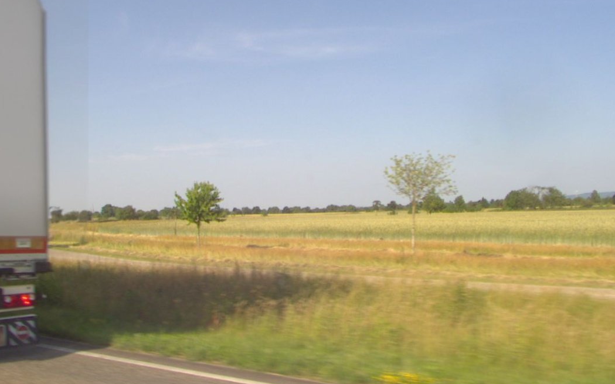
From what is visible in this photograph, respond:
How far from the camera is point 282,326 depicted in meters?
8.66

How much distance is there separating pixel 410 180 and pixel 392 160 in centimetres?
117

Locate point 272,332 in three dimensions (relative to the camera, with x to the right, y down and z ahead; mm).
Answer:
(-545, 2063, 8687)

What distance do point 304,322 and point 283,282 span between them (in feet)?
8.21

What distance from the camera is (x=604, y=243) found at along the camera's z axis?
1455 inches

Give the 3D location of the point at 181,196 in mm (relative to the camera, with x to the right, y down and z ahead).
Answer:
(-8171, 260, 36601)

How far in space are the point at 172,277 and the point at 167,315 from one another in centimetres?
403

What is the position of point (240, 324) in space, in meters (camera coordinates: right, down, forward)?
(-1.11, 2.09, 9.27)

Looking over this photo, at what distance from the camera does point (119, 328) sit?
8.67 metres

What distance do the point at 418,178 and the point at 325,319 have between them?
1700 cm

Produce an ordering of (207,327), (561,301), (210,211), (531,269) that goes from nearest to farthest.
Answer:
1. (207,327)
2. (561,301)
3. (531,269)
4. (210,211)

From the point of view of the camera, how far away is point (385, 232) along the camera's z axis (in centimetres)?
4917

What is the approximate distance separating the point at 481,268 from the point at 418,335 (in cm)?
1452

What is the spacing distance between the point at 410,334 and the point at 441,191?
1755cm

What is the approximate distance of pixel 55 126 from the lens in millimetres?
7168

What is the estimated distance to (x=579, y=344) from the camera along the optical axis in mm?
7844

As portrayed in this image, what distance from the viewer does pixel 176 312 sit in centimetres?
1073

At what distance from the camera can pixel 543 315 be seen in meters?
8.26

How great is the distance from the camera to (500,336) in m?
8.16

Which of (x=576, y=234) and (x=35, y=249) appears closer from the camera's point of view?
(x=35, y=249)

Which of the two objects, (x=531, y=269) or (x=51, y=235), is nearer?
(x=51, y=235)

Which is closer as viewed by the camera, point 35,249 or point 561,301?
point 35,249

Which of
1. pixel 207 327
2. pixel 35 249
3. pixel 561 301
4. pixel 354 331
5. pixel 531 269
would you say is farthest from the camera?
pixel 531 269
